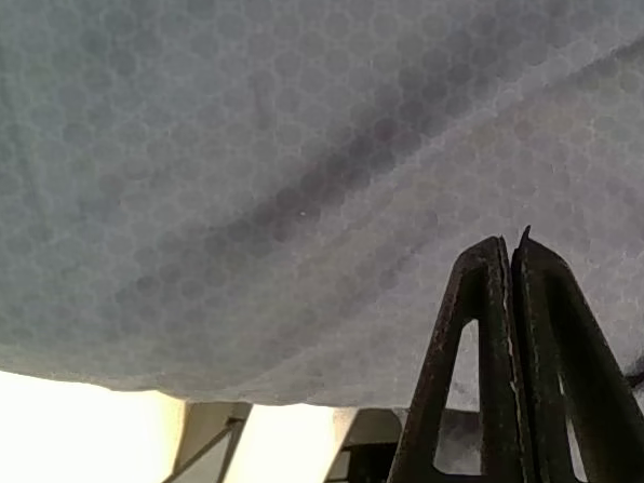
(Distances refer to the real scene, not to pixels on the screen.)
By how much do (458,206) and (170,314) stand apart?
0.301 feet

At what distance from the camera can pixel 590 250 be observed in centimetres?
22.1

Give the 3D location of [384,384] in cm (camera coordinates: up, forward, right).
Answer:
(-5.3, 25.4, 2.3)

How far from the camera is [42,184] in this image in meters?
0.195

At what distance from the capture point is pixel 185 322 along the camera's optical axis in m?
0.219

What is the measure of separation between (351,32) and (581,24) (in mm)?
61

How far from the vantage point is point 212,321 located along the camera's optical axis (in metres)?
0.218

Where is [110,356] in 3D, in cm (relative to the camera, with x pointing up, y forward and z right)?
(-3.7, 23.2, -6.5)

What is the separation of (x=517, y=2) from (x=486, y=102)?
0.088 ft

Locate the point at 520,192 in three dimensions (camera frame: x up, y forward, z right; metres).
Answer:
(0.015, 0.207, 0.061)

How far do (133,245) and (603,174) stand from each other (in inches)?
5.53

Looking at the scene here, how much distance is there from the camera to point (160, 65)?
181 millimetres

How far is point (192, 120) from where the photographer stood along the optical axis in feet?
0.613

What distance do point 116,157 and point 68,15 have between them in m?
0.034

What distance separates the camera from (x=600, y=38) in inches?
7.12

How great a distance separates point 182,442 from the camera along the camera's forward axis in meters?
0.681

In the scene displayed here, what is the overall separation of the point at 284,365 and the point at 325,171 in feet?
0.256

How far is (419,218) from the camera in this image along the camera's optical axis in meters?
0.206
